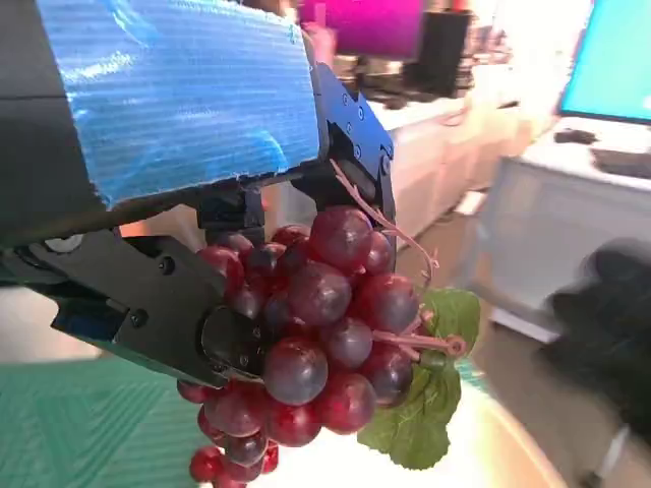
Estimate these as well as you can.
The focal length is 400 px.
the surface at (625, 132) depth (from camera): 1.253 m
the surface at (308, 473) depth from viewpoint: 0.310 m
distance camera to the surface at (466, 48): 1.793 m
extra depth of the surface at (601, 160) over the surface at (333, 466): 0.726 m
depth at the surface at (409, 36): 1.651 m
